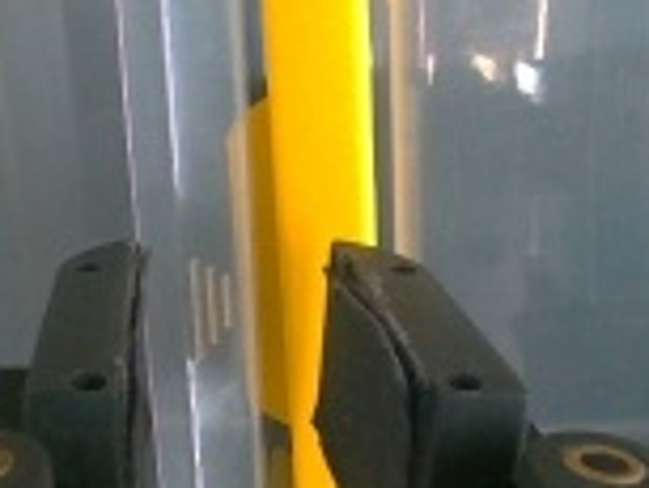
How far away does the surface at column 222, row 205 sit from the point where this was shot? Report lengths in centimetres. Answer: Around 9.0 centimeters
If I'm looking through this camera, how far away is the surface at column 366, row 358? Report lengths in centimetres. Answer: Around 8.8 centimeters
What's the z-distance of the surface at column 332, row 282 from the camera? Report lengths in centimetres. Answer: Around 9.6 centimeters
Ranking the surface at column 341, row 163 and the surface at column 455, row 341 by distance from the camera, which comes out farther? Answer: The surface at column 341, row 163
